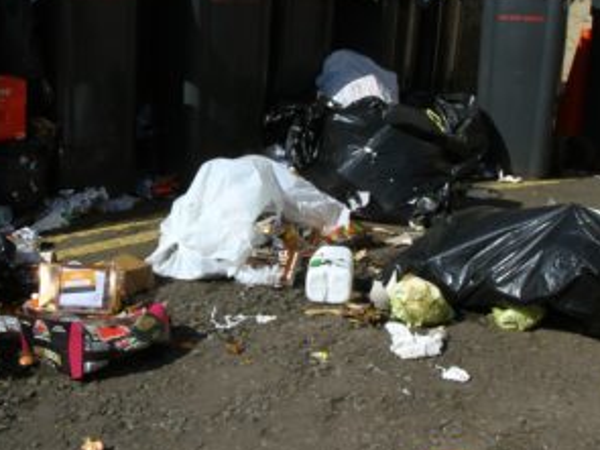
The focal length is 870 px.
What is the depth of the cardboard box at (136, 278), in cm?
318.6
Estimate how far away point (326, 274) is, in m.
3.174
